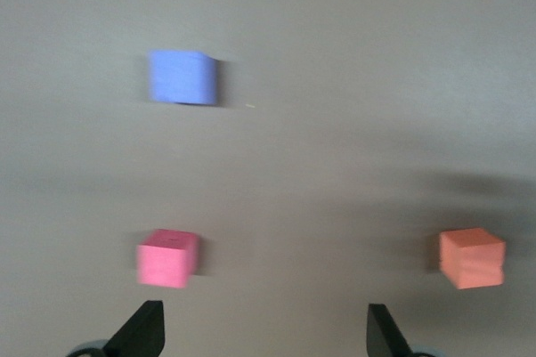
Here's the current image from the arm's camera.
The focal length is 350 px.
<question>Could you tell me how far to the left or right the purple block is from the fingers in mm? Leave out the unit. Positive means left.</question>
<answer>114</answer>
<question>End effector frame, image vertical: up or down toward the purple block?</question>
<answer>up</answer>
